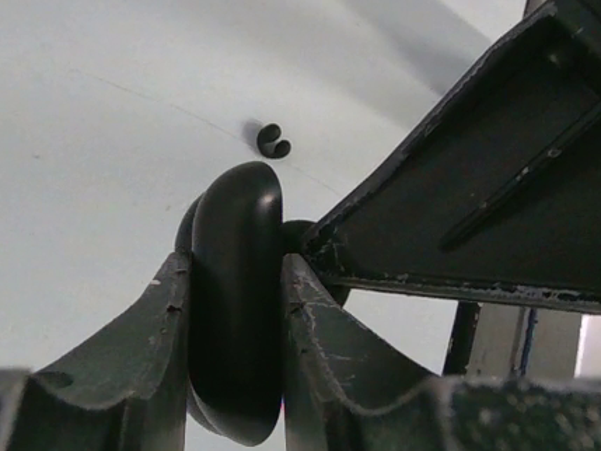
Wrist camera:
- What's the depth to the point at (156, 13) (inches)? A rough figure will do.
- 17 in from the camera.
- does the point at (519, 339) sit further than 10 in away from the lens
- yes
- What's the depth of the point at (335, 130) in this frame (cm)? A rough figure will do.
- It's 48 cm away.
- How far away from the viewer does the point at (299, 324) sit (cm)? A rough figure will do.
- The depth is 10 cm.
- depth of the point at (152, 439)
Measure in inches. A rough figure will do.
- Maybe 3 in.
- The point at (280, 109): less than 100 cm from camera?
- yes
